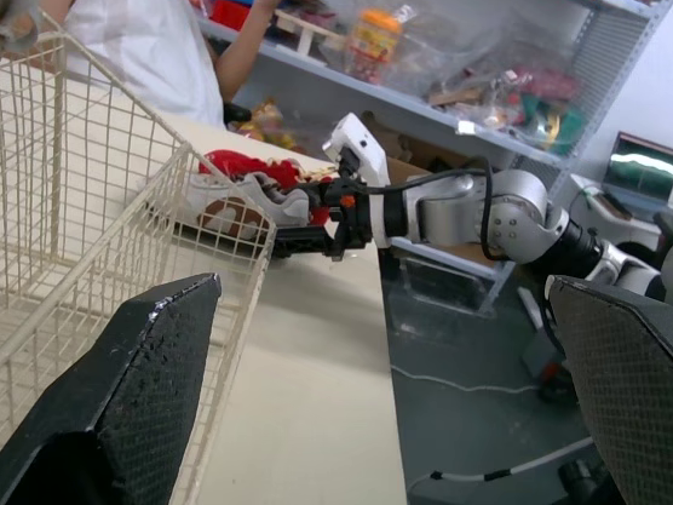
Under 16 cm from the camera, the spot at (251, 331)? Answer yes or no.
No
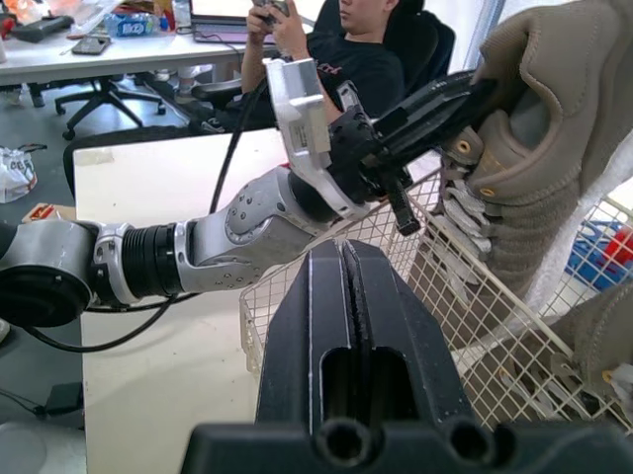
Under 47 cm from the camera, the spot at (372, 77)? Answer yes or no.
No
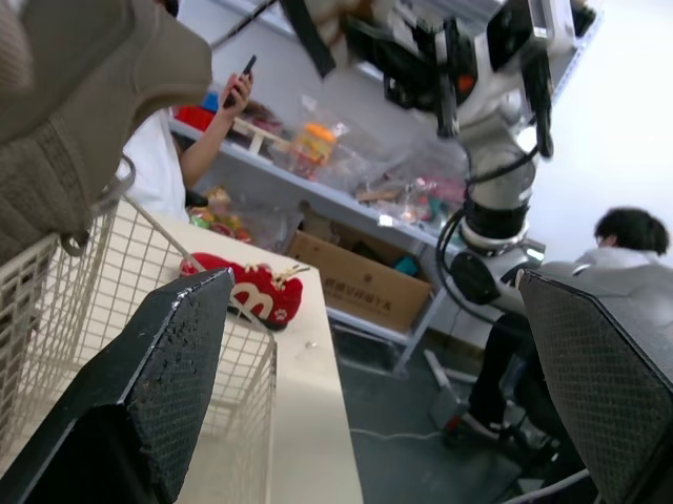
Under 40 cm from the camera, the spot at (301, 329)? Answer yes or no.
No
